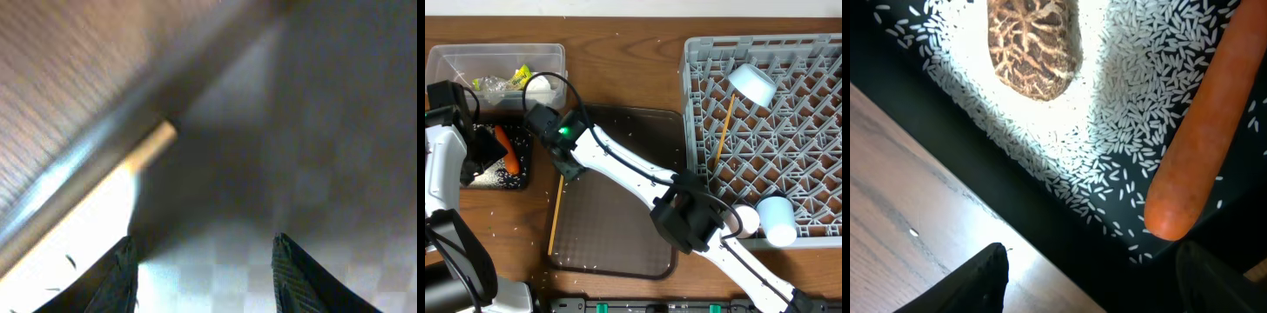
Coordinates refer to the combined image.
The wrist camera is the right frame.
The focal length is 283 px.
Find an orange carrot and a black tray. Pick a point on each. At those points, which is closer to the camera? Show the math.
Orange carrot: at (1212, 122), depth ≈ 13.9 cm
Black tray: at (1072, 248), depth ≈ 16.3 cm
Compare the depths: 13.9 < 16.3
Closer: orange carrot
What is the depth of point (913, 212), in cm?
18.7
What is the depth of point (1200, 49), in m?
0.151
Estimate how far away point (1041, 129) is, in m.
0.165
